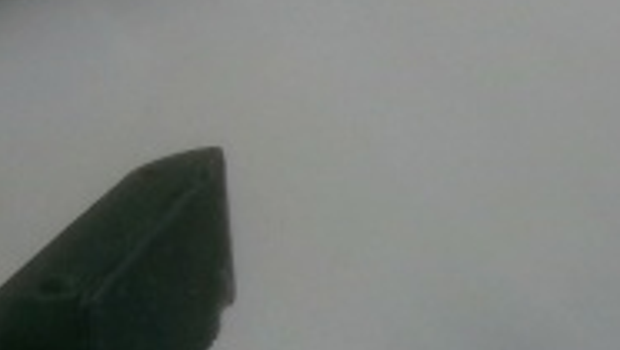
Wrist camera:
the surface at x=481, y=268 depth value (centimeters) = 22
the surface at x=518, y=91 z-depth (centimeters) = 27
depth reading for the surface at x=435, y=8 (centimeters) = 31
